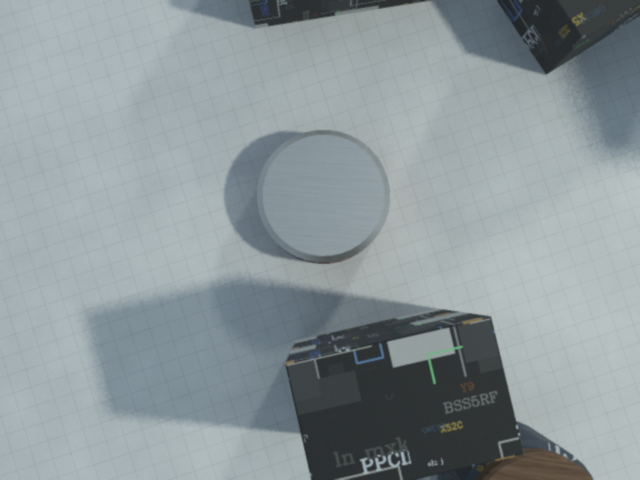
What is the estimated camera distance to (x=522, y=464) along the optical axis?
0.431 m

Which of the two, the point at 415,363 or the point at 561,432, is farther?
the point at 561,432

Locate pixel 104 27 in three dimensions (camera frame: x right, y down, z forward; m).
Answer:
(-0.147, -0.145, 0.550)

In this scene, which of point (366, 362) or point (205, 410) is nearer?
point (366, 362)

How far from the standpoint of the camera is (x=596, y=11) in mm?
472

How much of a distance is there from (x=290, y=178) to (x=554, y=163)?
0.595ft

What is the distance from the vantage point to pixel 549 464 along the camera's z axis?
43.1cm

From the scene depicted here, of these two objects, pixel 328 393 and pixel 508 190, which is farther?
pixel 508 190

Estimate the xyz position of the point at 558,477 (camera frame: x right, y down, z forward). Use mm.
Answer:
(128, 127, 431)

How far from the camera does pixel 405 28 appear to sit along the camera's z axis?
1.804ft

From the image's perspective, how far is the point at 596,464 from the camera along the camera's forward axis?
531 millimetres

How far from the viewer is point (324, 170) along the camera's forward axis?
0.508 meters

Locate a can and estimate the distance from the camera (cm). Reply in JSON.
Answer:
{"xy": [323, 196], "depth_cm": 50.7}

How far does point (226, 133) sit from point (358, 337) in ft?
0.623

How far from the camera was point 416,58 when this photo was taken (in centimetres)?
54.9

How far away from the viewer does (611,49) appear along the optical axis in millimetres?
549

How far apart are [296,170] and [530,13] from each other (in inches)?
7.10

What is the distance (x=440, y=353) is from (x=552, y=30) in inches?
9.52
